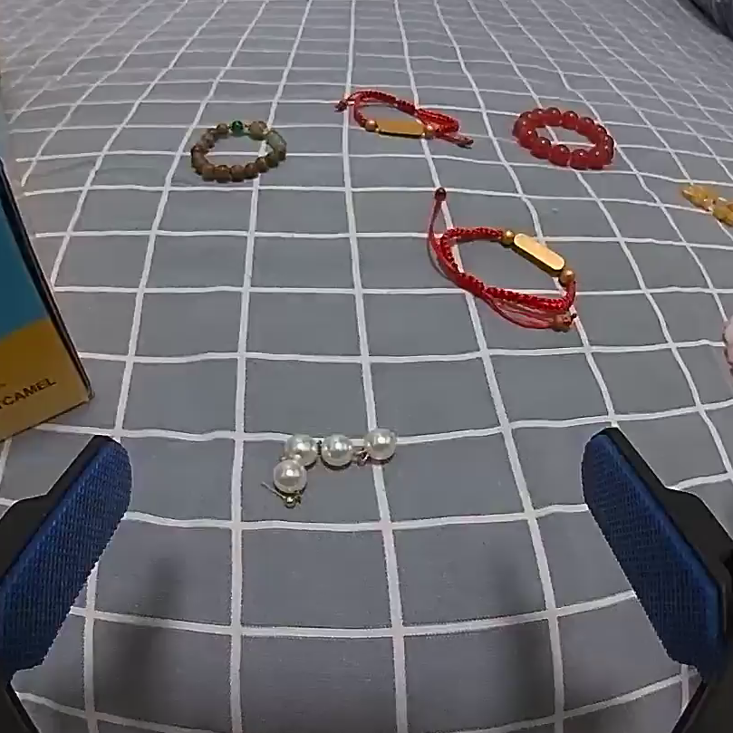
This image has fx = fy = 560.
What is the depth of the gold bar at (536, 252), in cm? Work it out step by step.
True span ~ 2.9 cm
Edges: (514, 237), (562, 269)
Span in pixels = sqrt((562 - 514)**2 + (269 - 237)**2) = 58 px
Distance = focal length * true span / span in pixels = 560 * 2.9 / 58 = 28.0 cm
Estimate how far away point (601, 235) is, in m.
0.29
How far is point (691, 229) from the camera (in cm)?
30.6
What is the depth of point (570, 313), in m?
0.25
